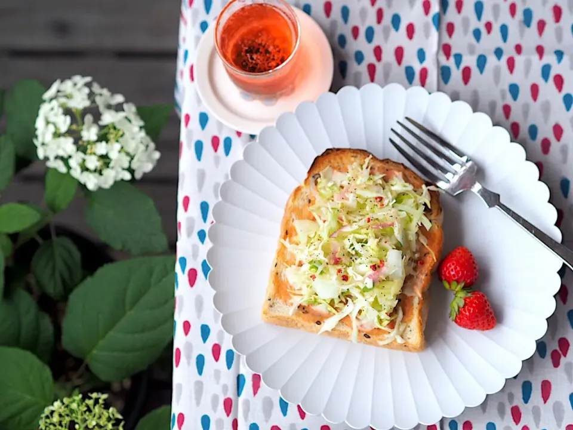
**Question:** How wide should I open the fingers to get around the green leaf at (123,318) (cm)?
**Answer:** 10.0 cm

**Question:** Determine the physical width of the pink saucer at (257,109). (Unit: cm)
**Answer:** 10.2 cm

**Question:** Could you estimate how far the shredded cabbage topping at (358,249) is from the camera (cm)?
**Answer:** 63.3 cm

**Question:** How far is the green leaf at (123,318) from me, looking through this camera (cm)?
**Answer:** 69.3 cm

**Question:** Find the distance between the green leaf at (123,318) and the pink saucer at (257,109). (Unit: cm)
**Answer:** 18.7 cm

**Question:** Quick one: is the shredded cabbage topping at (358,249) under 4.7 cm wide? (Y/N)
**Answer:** N

